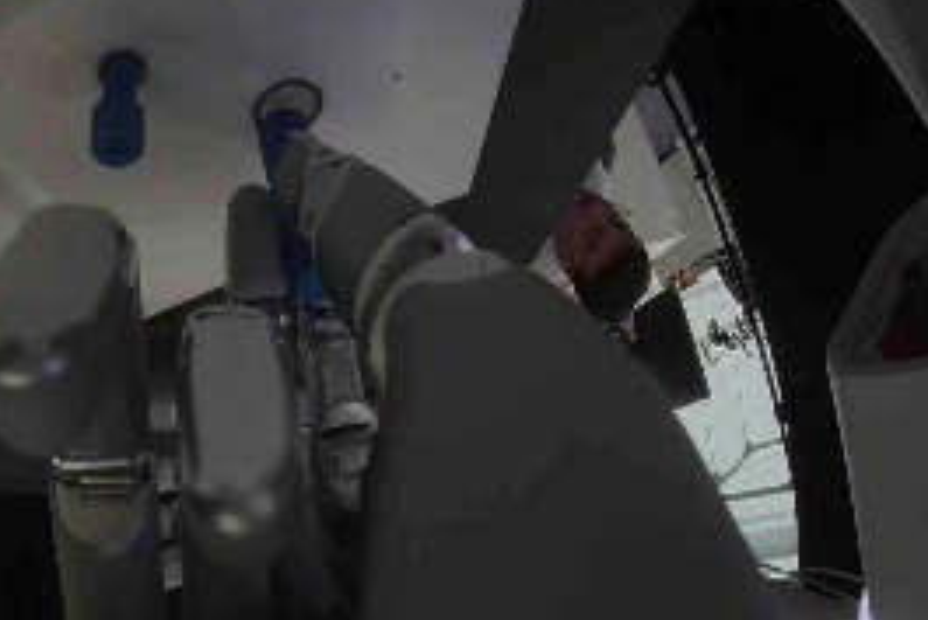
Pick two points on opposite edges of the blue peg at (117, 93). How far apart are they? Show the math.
True size ≈ 2.4 cm
Opposite edges: (117, 50), (117, 169)
Size in pixels = 169 − 50 = 119 px
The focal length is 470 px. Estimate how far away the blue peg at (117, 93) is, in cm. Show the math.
Depth = focal length × true size ÷ size in pixels = 470 × 2.4 ÷ 119 = 9.5 cm
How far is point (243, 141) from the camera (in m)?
0.14
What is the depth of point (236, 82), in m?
0.12
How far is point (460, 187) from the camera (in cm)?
24.4
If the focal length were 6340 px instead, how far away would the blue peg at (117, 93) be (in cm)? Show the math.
Depth = focal length × true size ÷ size in pixels = 6340 × 2.4 ÷ 119 = 127.9 cm
